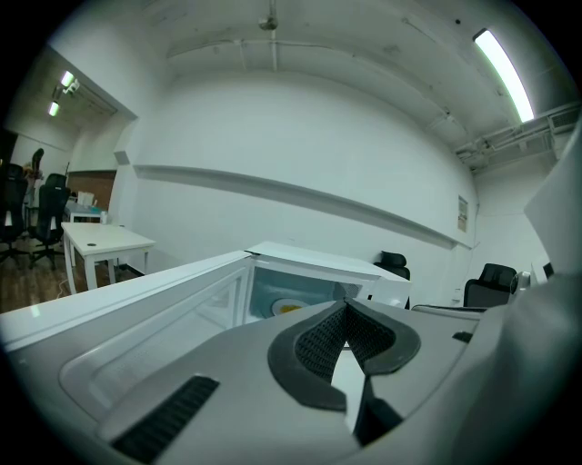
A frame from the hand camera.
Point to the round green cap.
The camera can't see the round green cap from here.
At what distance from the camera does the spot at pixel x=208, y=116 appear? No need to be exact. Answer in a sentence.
I'd say 1.1 metres.
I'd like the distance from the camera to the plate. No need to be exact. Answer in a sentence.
It's roughly 0.5 metres from the lens.
